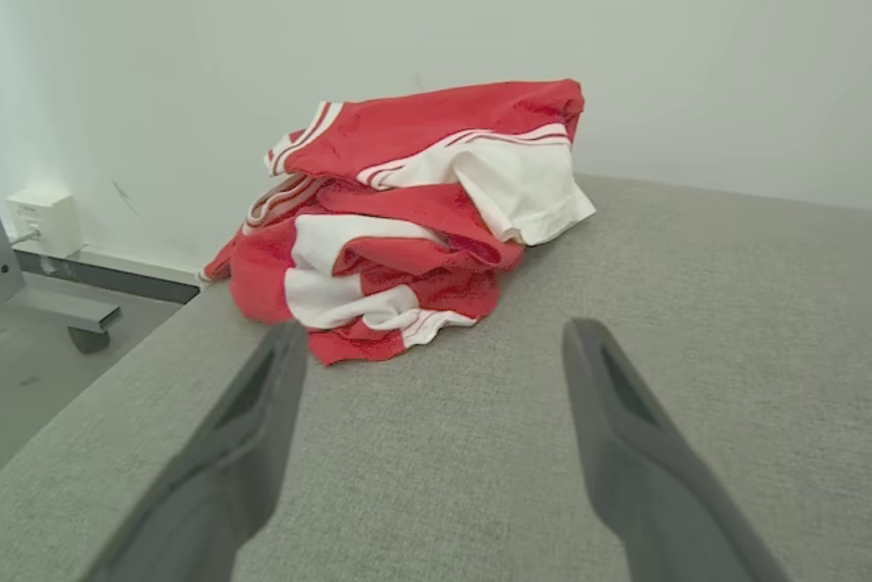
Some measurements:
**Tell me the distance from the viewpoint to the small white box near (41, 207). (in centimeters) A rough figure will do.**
about 89 centimeters

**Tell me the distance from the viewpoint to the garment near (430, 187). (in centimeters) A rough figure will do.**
about 34 centimeters

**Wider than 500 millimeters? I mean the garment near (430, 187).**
no

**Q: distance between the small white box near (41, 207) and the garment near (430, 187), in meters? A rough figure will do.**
about 0.78 meters

